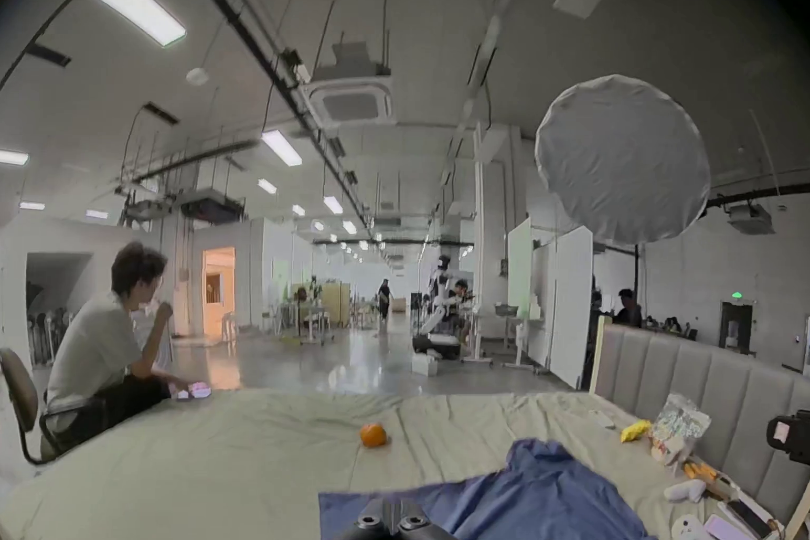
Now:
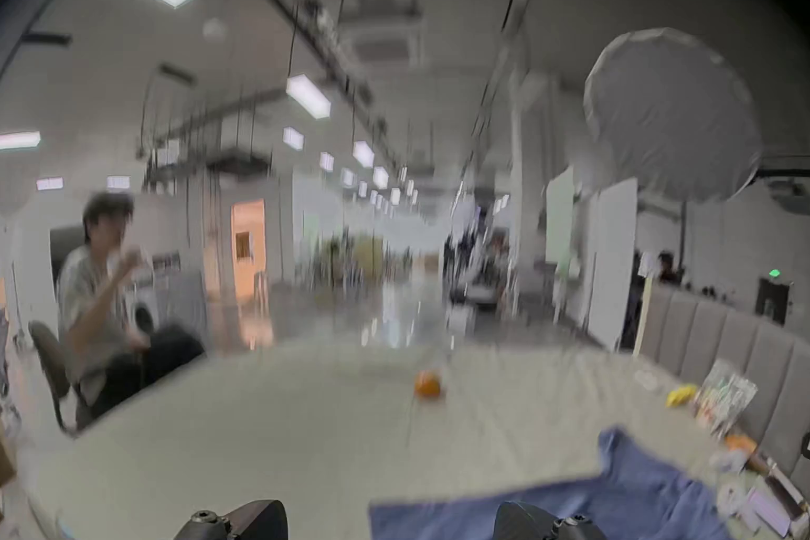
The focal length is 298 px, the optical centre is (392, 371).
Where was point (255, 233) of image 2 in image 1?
[225, 275]
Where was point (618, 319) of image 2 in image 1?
[579, 359]
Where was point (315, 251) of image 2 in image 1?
[283, 295]
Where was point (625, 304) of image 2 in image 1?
[584, 344]
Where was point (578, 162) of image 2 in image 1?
[538, 209]
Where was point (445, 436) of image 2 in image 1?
[385, 484]
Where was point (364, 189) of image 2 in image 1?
[334, 236]
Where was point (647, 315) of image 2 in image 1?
[600, 355]
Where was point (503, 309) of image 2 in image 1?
[466, 354]
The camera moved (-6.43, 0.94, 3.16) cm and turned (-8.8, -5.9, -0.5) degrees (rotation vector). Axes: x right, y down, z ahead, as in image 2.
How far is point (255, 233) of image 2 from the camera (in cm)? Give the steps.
In image 1: (225, 275)
Lens distortion: too large to triangulate
Estimated depth ≈ 628.7 cm
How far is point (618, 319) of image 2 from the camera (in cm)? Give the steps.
In image 1: (579, 359)
Lens distortion: too large to triangulate
Estimated depth ≈ 241.3 cm
